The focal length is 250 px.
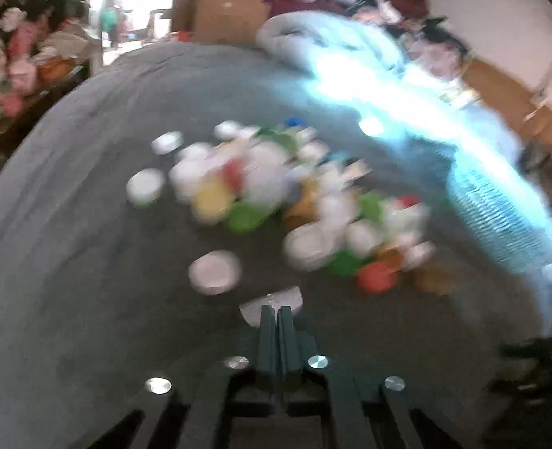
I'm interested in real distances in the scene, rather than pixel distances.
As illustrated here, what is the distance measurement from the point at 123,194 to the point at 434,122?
740 millimetres

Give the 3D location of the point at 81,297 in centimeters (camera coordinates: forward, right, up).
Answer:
(14.2, -15.0, -5.3)

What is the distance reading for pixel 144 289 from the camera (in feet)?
0.529

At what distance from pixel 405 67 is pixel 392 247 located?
1111mm

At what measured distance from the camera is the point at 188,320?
15.5 centimetres

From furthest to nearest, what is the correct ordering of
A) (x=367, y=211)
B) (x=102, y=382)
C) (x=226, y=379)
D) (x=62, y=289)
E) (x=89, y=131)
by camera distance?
(x=89, y=131) > (x=367, y=211) > (x=62, y=289) > (x=102, y=382) > (x=226, y=379)

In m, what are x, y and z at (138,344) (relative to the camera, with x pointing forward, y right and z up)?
(0.134, -0.094, -0.079)

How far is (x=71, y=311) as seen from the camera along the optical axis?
132 millimetres

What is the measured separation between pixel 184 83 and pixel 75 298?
48.7cm

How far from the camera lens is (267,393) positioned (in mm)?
65

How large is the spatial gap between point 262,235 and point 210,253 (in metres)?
0.050

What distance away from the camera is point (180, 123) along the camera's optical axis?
1.081 ft

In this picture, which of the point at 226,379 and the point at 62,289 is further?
the point at 62,289

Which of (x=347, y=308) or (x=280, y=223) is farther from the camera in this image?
(x=280, y=223)

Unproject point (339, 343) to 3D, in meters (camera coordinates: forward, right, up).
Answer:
(0.170, 0.049, -0.090)

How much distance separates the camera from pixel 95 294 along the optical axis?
5.78 inches

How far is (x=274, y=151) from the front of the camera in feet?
0.824

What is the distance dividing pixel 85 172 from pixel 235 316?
0.801 ft

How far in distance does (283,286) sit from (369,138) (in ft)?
1.327

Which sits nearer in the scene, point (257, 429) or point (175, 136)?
point (257, 429)

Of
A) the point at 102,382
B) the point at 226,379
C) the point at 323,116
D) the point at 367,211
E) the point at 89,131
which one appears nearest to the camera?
the point at 226,379

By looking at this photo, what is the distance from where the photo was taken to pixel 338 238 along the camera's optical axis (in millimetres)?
209

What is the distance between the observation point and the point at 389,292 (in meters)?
0.209
